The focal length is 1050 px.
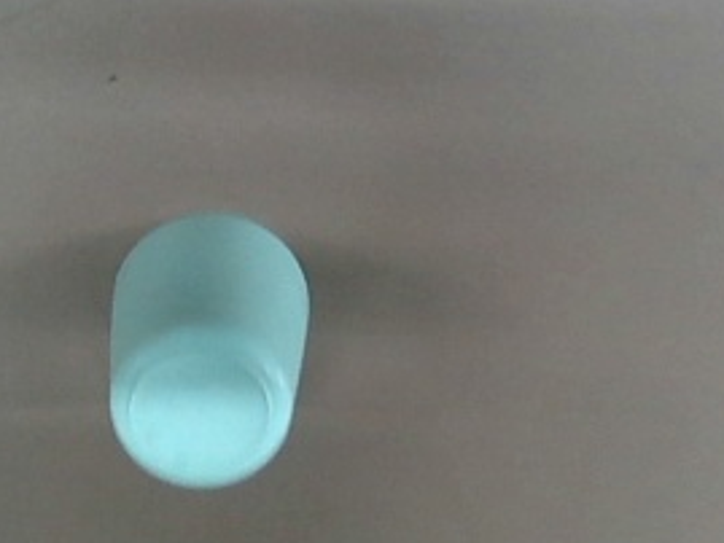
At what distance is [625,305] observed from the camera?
0.41 m

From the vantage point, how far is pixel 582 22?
14.67 inches

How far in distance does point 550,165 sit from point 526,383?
3.53 inches

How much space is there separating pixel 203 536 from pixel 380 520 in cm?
7.4

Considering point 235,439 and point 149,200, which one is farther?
point 149,200

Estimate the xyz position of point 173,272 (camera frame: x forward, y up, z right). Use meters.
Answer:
(0.347, 0.000, -0.064)

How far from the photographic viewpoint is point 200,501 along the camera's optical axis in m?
0.43

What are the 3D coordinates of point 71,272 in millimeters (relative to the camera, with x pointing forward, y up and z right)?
(386, 0, -110)

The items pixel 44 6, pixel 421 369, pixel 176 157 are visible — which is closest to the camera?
pixel 44 6

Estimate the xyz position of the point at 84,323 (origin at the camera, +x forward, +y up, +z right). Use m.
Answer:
(0.394, -0.020, -0.106)

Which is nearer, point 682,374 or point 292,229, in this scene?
point 292,229

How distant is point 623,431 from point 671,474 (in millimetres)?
31

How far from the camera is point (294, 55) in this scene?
36.6 centimetres

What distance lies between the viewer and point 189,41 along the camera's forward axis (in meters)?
0.36

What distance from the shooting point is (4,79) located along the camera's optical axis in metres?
0.36

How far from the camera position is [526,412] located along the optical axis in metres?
0.43

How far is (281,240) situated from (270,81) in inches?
2.36

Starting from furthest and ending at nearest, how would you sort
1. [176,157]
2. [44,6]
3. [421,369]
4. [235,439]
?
1. [421,369]
2. [176,157]
3. [44,6]
4. [235,439]

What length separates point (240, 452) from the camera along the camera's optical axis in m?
0.32

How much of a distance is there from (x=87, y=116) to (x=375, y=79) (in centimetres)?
10.4

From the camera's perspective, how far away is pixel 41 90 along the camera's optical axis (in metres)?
0.36

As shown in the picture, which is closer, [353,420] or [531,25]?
[531,25]

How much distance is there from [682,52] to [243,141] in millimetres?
162
